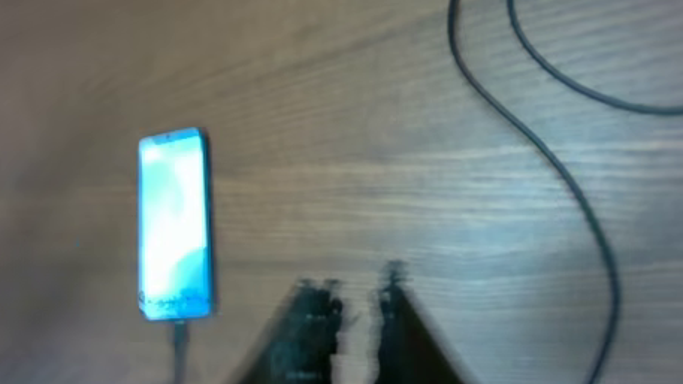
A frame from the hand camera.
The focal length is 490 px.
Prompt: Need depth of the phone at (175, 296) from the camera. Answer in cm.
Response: That's 41.2 centimetres.

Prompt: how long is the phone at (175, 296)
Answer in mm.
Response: It's about 165 millimetres long.

